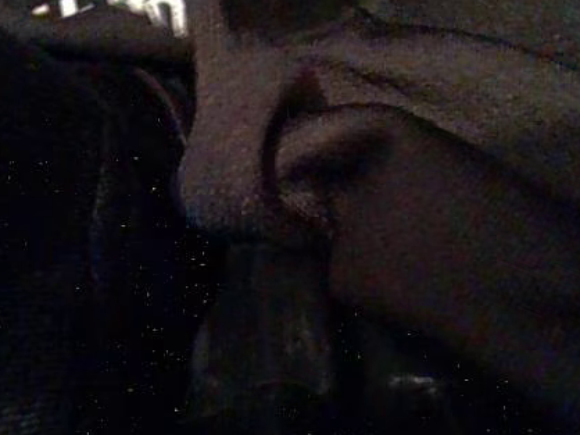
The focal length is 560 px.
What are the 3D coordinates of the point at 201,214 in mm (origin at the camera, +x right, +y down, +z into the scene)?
(-11, 0, 68)

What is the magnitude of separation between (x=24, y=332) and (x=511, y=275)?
51 millimetres

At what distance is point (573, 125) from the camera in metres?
0.067

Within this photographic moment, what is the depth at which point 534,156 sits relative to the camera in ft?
0.217

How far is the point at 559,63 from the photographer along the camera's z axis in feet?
0.242

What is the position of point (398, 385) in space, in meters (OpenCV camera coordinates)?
(0.012, 0.018, 0.062)

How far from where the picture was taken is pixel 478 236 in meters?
0.063

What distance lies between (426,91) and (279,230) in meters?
0.026

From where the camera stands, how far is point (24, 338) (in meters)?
0.054

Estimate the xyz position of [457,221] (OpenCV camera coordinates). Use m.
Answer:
(0.018, 0.000, 0.063)

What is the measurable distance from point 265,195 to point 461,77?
3.0cm

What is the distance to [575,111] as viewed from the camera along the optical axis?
0.224 ft

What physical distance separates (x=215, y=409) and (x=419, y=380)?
0.023 m

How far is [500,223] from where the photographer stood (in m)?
0.063

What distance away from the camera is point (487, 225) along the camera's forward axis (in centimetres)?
6.3

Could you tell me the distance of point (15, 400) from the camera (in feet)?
0.169
